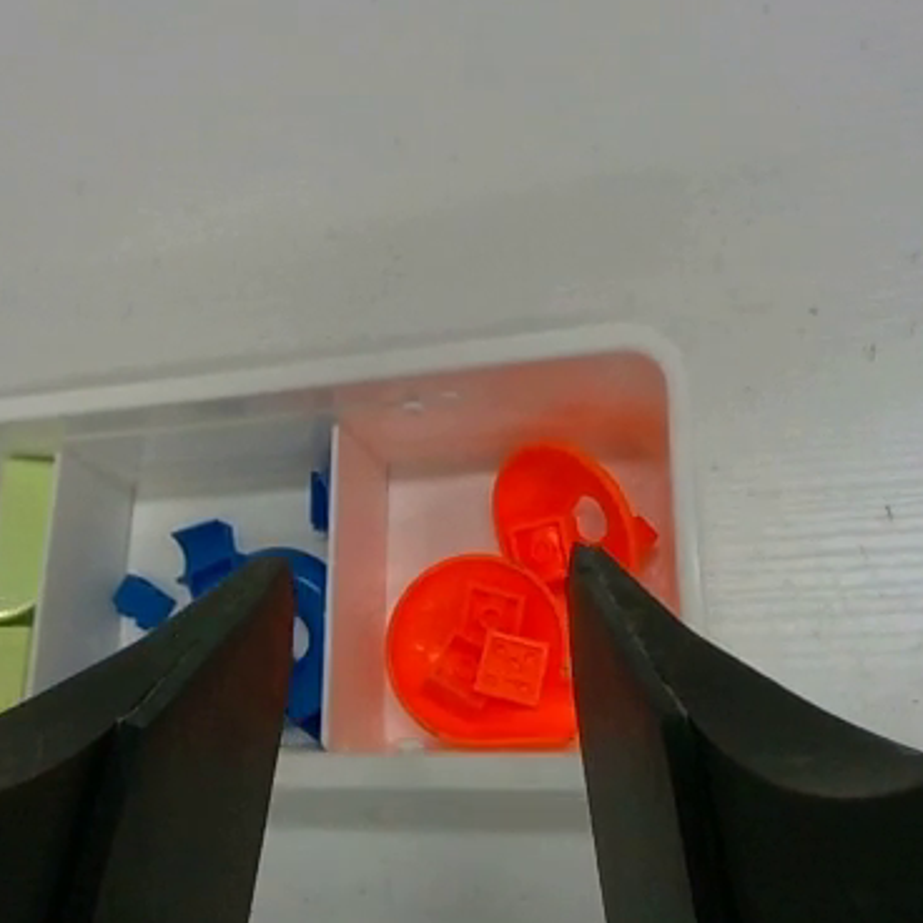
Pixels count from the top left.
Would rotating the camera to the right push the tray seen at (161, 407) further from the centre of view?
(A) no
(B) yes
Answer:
B
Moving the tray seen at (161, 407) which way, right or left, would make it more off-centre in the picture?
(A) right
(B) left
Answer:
B
